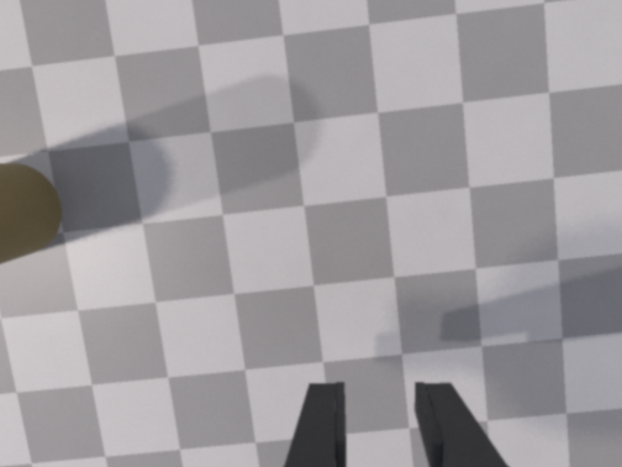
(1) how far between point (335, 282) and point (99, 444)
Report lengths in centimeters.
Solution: That's roughly 8.8 centimeters.
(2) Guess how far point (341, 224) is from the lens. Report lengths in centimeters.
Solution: It's about 14.3 centimeters away.
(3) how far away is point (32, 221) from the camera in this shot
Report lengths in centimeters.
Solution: About 13.4 centimeters.
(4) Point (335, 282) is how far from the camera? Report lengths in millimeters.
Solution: That's 146 millimeters.
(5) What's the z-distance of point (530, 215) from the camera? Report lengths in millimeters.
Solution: It's about 139 millimeters away.
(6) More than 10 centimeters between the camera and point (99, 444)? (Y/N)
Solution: Y.
